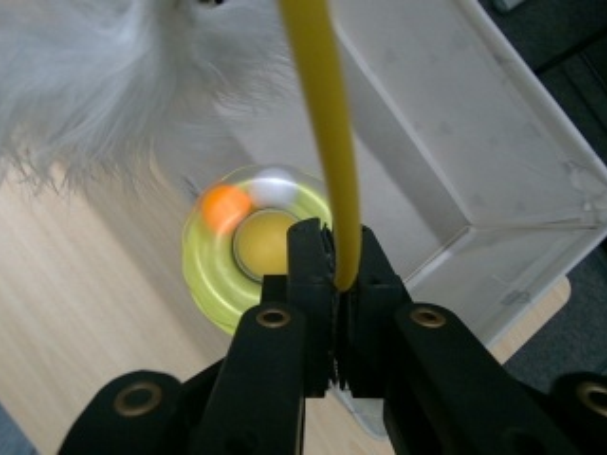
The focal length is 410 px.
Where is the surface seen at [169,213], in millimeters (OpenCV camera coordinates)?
(-148, -16, 452)

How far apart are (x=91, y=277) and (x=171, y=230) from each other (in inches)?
3.78

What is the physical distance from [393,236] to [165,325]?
0.916ft

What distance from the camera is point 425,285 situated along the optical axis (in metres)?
0.474

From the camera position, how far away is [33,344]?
411 mm

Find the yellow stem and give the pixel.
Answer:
(319, 114)

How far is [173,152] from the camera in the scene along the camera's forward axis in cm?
45.5

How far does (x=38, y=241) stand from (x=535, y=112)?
1.624 feet

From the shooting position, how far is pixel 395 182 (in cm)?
50.5

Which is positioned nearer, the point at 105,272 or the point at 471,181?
the point at 105,272

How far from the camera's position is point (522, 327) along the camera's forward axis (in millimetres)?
530

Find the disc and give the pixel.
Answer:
(243, 249)

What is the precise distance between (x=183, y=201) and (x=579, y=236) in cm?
38.2

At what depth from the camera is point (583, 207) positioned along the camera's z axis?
37.0 centimetres

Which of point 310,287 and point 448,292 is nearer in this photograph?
point 310,287

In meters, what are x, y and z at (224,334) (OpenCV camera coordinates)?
(-0.087, 0.118, 0.451)

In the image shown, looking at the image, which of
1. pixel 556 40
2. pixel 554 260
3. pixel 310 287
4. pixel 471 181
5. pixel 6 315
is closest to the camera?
pixel 310 287

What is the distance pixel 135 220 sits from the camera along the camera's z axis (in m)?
0.444

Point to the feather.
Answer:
(50, 86)

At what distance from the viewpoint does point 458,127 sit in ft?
1.483
